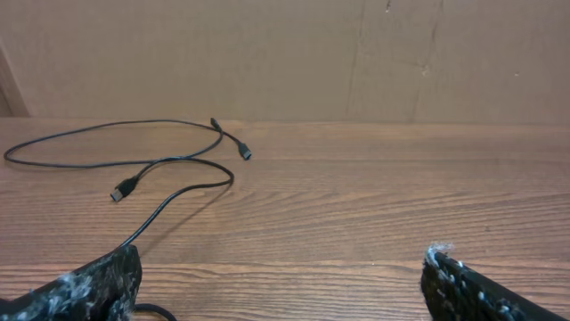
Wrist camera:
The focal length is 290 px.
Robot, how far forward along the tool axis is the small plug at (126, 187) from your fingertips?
267 mm

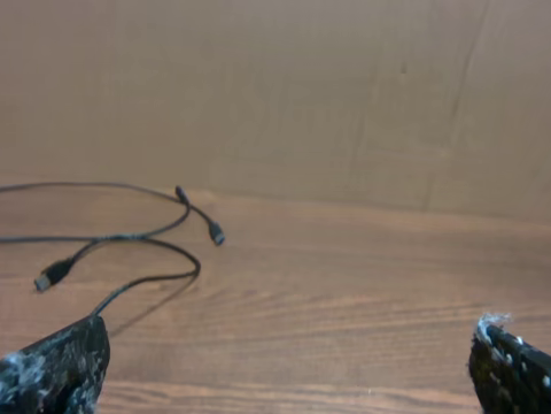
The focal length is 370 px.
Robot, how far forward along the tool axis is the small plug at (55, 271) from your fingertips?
239 mm

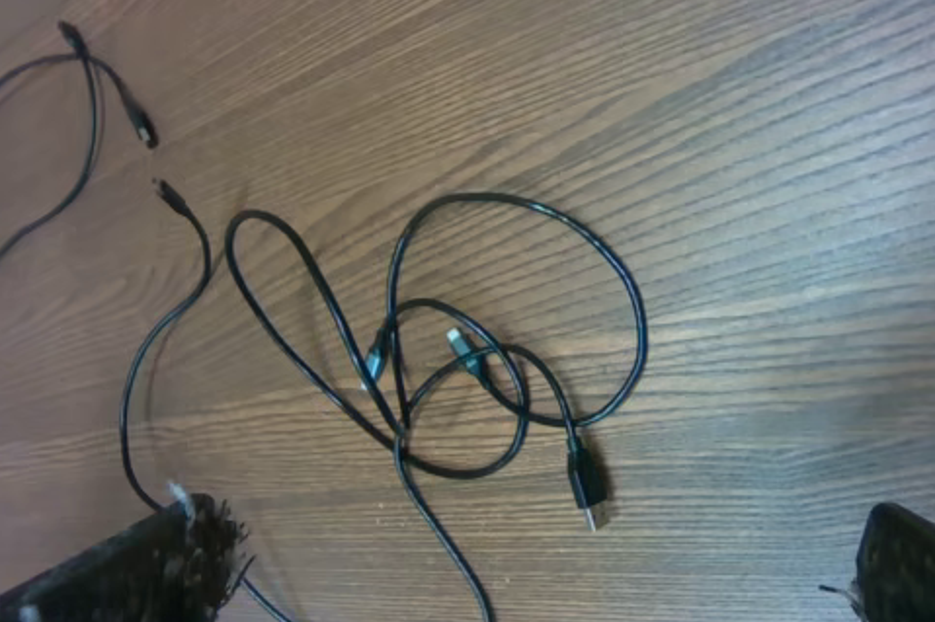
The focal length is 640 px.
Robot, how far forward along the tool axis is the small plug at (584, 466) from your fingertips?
203 mm

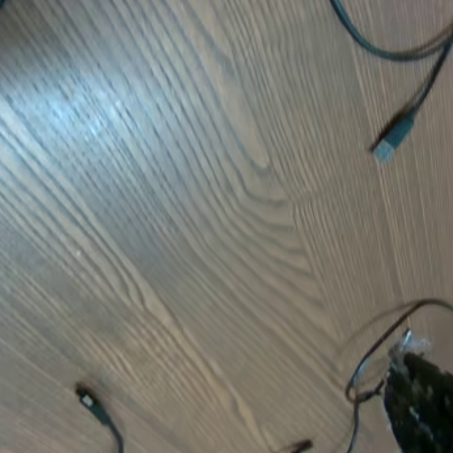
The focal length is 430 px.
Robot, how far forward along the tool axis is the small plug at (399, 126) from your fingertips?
269 mm

